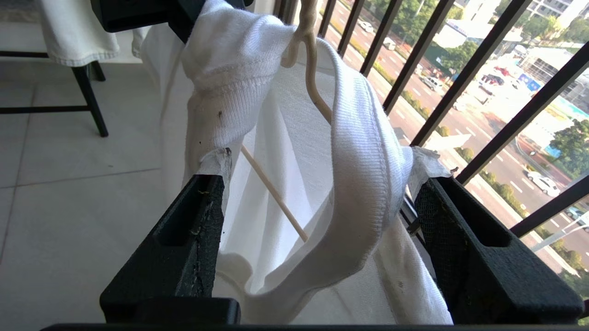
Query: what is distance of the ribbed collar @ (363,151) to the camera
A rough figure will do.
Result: 85 millimeters
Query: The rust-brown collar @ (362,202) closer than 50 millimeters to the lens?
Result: Can't see any rust-brown collar
